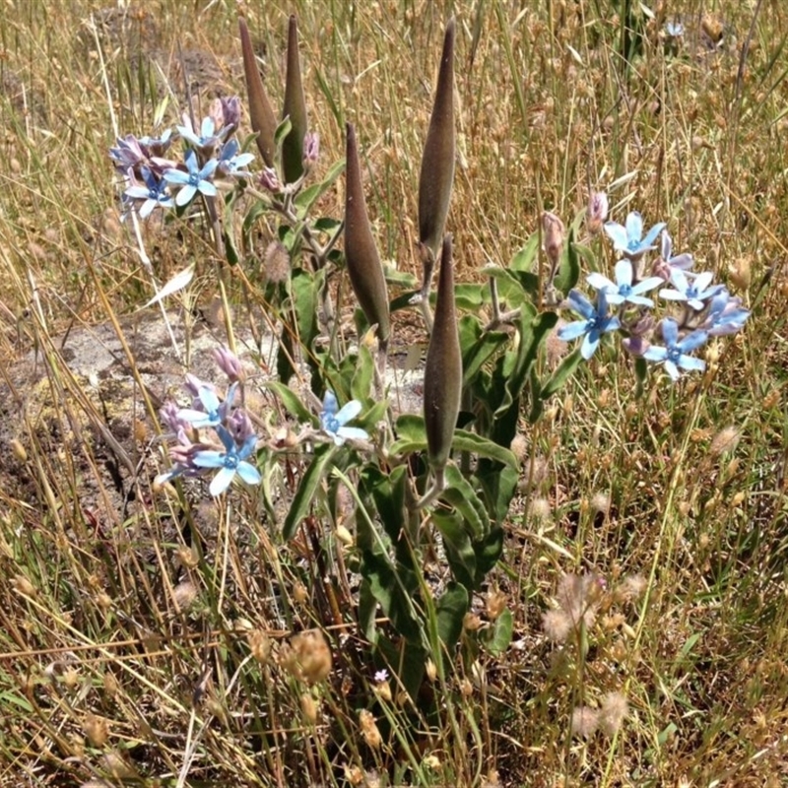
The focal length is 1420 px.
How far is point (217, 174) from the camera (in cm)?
51.1
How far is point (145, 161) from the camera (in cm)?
51.0
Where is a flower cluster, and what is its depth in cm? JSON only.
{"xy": [638, 305], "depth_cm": 48.5}
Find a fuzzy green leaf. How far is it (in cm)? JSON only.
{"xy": [307, 490], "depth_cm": 45.0}
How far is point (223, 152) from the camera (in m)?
0.508
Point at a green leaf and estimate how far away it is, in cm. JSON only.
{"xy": [525, 355], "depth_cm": 47.7}
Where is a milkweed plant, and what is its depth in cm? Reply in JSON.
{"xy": [357, 382], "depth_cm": 47.4}
